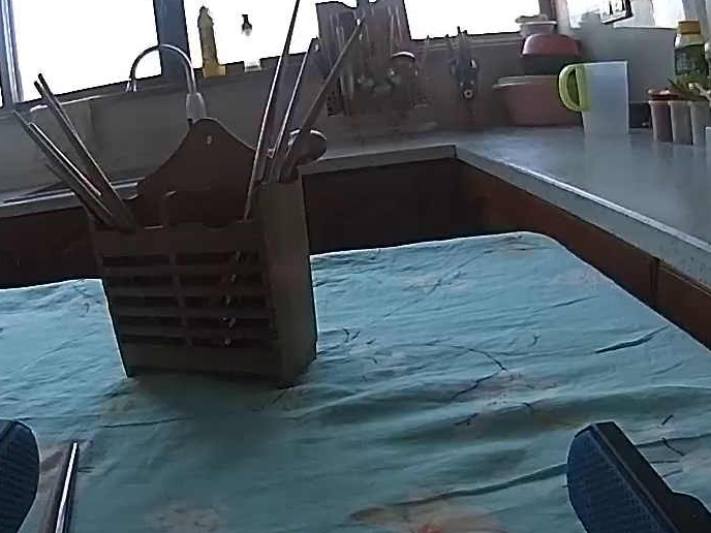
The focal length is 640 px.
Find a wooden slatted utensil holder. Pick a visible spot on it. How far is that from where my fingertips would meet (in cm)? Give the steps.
Where the fingertips would meet: at (304, 414), depth ≈ 12.9 cm
Wooden slatted utensil holder: at (202, 296), depth ≈ 43.4 cm
Ahead = object depth − fingertip depth = 43.4 − 12.9 = 30.5 cm
Right of the fingertips ≈ -6.8 cm
Down from the fingertips ≈ 0.3 cm
Total distance = √(ahead² + right² + down²) = √(30.5² + (-6.8)² + 0.3²) = 31.3 cm
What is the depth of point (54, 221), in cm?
148.5
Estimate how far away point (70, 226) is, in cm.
148.6
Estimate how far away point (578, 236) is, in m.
0.69
